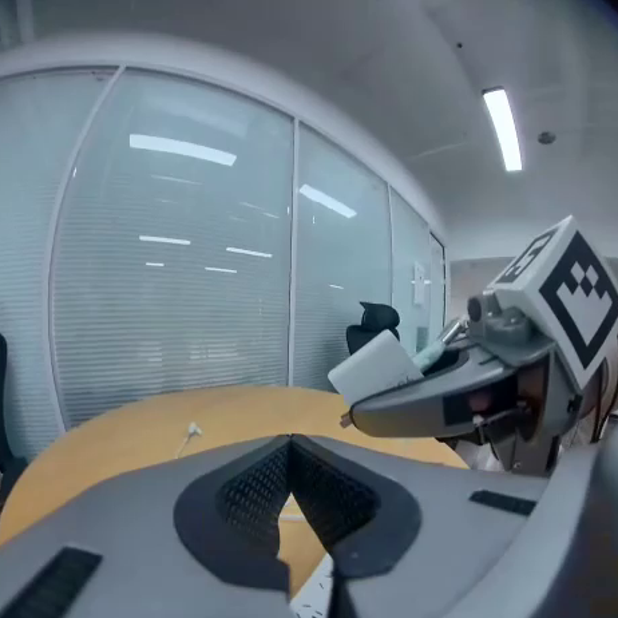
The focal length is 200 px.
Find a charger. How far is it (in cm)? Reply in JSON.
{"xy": [383, 364], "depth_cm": 12.7}
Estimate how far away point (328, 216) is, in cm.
114.4
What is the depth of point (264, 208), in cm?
91.2
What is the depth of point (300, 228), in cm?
103.5
